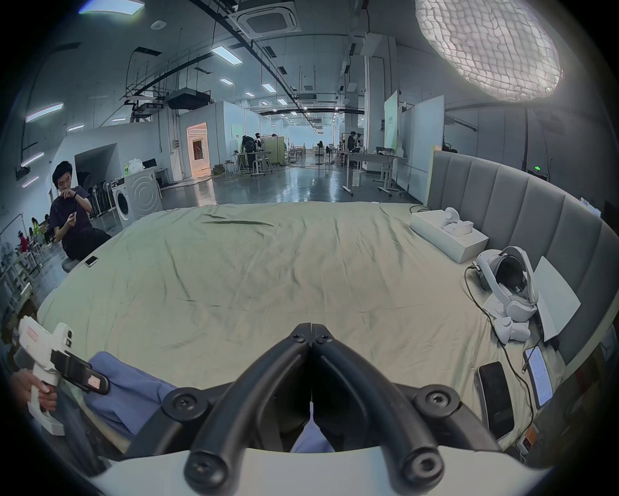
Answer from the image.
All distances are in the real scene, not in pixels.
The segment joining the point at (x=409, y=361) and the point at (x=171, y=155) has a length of 8.27 m.
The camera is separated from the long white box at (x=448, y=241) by 0.51 m.
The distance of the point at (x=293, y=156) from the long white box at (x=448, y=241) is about 6.61 m.
